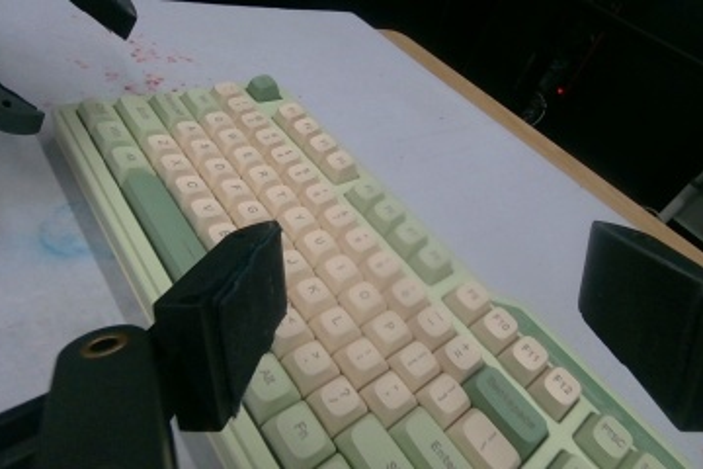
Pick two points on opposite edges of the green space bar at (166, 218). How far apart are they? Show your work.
True size ≈ 1.7 cm
Edges: (145, 231), (178, 211)
Size in the image = √((178 − 145)² + (231 − 211)²) = 39 px
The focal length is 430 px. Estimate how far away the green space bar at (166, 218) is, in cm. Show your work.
Depth = focal length × true size / size in the image = 430 × 1.7 / 39 = 18.7 cm
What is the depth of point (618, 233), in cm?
9.0
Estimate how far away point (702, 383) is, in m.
0.069
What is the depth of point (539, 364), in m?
0.191
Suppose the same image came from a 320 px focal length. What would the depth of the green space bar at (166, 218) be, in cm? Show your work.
Depth = focal length × true size / size in the image = 320 × 1.7 / 39 = 13.9 cm
